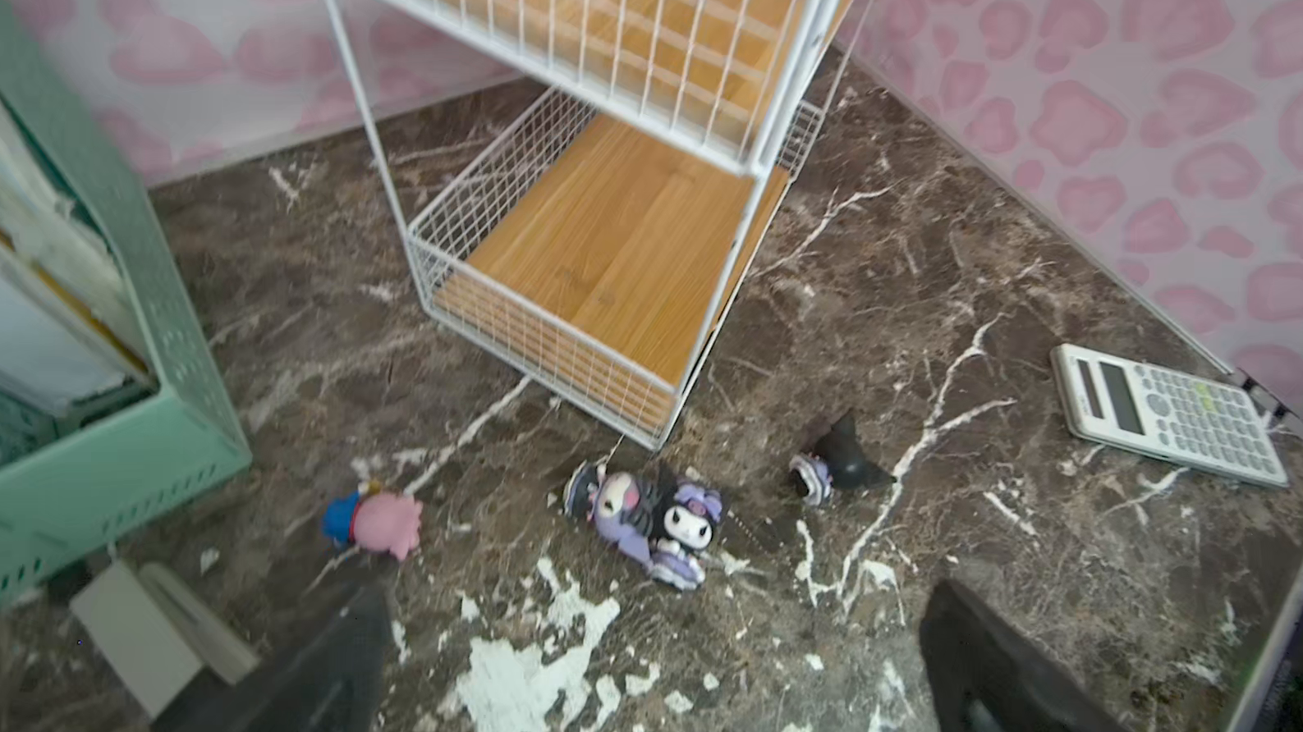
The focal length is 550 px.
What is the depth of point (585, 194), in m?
0.481
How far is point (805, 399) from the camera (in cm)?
42.2
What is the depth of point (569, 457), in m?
0.370
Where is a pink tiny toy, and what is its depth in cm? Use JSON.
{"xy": [376, 521], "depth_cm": 30.8}
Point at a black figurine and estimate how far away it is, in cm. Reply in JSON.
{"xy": [836, 467], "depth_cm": 36.8}
